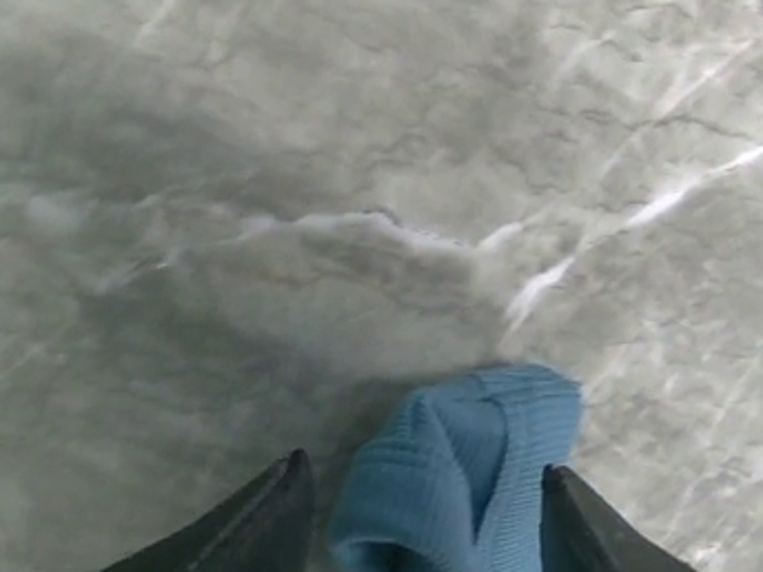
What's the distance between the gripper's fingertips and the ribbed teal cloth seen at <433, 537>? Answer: 0.025 meters
